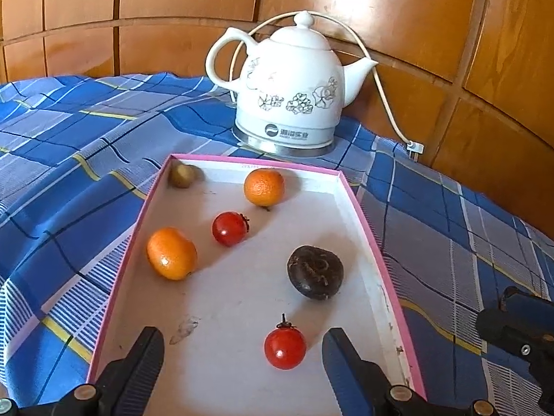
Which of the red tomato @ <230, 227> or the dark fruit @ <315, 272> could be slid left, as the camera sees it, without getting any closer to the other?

the red tomato

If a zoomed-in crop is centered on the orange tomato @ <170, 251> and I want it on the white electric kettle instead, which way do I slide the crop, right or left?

right

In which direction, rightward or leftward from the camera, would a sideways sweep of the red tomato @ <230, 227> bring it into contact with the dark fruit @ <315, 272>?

rightward

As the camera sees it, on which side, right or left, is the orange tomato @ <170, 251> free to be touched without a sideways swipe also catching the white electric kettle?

left

